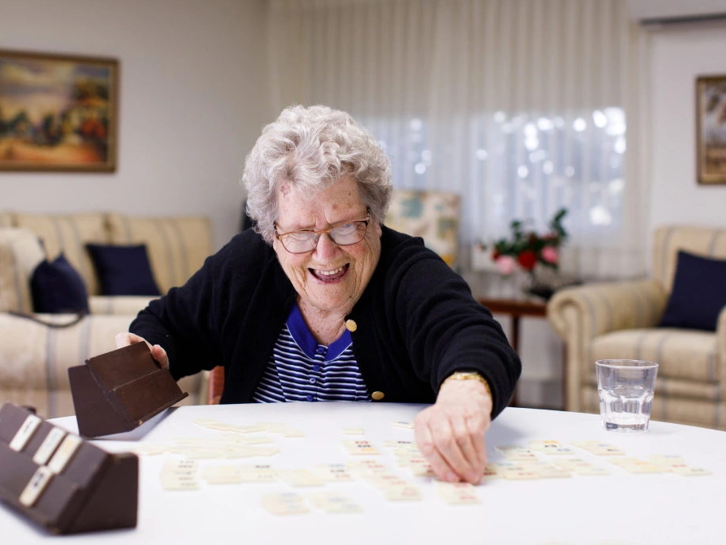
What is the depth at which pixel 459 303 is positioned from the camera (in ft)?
5.11

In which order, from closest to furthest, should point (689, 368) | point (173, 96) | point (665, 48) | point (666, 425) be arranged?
1. point (666, 425)
2. point (689, 368)
3. point (665, 48)
4. point (173, 96)

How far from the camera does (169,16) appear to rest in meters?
6.02

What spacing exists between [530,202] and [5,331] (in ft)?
11.0

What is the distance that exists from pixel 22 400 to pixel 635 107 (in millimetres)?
3710

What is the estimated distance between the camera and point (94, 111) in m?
5.70

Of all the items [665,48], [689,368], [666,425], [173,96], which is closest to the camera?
[666,425]

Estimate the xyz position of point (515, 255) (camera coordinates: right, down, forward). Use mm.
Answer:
(871, -98, 5056)

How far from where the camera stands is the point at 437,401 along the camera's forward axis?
131 centimetres

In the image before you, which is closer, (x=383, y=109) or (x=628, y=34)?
(x=628, y=34)

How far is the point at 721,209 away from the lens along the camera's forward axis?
497 cm

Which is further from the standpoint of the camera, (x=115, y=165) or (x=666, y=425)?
(x=115, y=165)

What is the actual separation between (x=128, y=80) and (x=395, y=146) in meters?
1.83

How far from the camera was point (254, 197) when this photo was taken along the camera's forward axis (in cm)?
178

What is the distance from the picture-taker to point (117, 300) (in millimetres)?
4755

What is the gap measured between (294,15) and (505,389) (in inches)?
217

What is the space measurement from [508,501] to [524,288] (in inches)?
161

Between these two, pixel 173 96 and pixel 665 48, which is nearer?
pixel 665 48

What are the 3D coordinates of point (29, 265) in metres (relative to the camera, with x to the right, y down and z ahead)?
(-1.43, -0.03, 3.79)

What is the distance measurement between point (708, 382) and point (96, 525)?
344 centimetres

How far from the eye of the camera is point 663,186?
16.8ft

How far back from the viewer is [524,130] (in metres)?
5.47

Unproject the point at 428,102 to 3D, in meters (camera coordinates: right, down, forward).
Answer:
(0.44, -1.13, 5.87)
